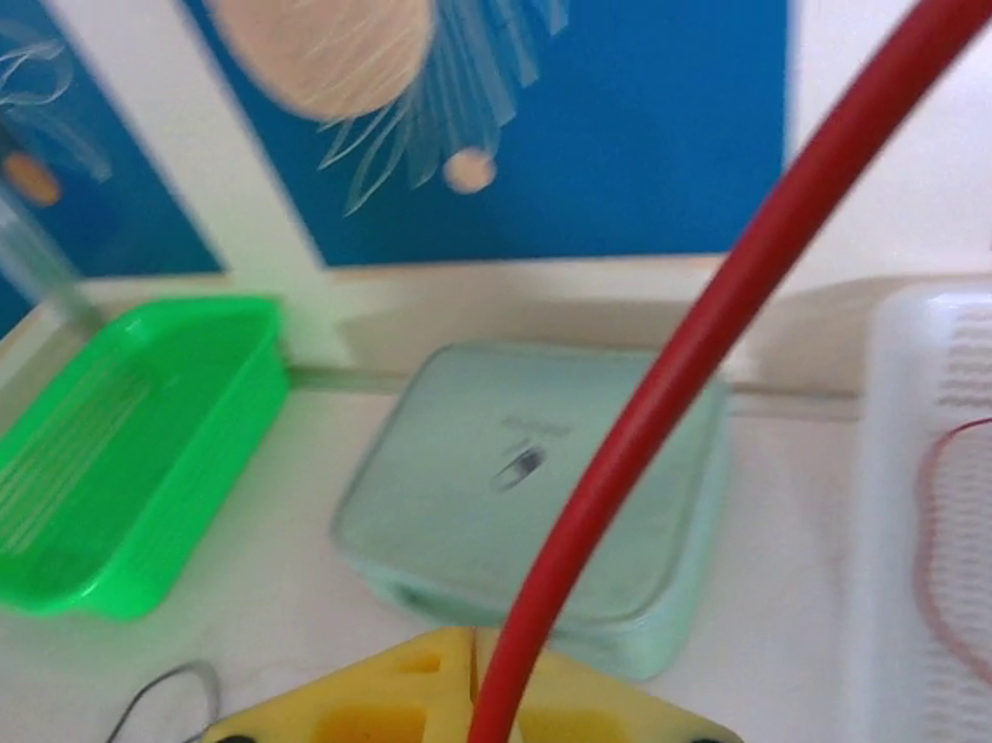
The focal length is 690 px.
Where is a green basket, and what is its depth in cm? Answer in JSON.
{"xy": [86, 512], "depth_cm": 73.0}
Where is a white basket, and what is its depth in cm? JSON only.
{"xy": [937, 740], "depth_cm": 37.4}
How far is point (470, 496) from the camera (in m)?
0.482
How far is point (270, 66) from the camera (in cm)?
51.7
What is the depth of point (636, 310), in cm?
57.8
